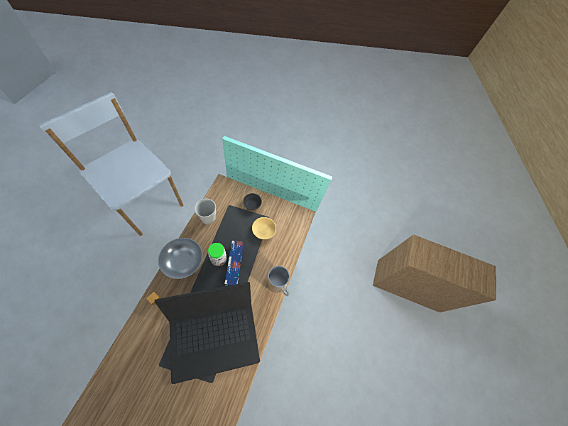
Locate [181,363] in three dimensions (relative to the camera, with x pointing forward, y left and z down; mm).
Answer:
(973, 366, 536)

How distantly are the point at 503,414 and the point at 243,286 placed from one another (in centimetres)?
214.9

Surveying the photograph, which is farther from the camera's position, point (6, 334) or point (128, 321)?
point (6, 334)

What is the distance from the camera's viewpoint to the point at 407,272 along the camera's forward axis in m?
1.736

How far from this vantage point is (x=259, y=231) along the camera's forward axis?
4.093 feet

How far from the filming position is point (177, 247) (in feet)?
3.797

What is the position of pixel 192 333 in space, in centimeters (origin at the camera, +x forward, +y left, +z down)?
(102.0, 34.4, 45.0)

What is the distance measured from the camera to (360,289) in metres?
2.119

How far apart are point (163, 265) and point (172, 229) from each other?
44.69 inches

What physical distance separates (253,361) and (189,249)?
0.514 m

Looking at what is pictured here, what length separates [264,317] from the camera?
1.085 meters

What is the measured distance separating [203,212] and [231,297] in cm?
43.8

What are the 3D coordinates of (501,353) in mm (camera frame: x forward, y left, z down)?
(2017, -1609, 1042)

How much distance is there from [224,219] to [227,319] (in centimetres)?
44.0

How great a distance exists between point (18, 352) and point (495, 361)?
10.525 feet

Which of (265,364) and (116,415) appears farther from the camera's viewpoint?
(265,364)

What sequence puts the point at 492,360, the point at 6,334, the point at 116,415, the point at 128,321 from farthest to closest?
the point at 492,360, the point at 6,334, the point at 128,321, the point at 116,415

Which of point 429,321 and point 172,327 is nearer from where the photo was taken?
point 172,327

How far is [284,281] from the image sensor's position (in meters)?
1.156

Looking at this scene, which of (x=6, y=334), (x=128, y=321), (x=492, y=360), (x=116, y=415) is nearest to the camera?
(x=116, y=415)

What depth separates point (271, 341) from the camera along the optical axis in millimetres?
1879

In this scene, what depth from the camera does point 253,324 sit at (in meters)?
1.058

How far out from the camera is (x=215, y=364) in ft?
3.225
